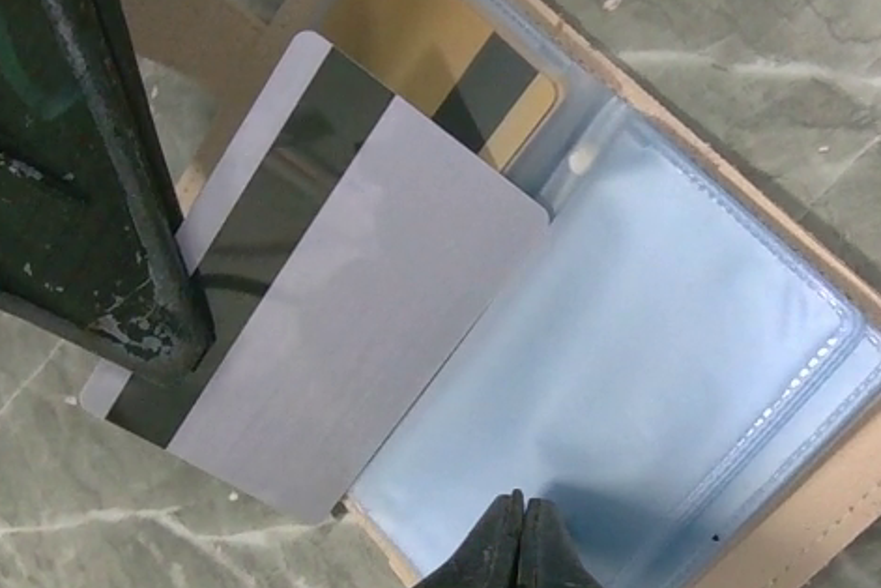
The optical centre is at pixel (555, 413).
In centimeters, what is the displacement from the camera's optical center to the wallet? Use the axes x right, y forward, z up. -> (2.3, 14.0, 0.5)
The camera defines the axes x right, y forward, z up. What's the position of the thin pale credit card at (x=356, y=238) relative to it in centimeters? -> (-3.7, 15.0, 3.2)
